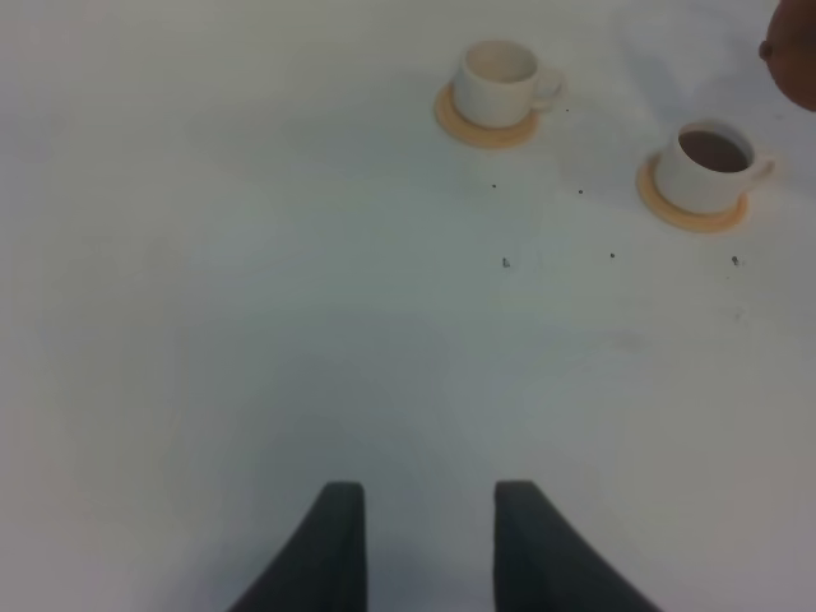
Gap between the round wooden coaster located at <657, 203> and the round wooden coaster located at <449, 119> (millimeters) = 72 millimetres
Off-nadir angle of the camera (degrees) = 38 degrees
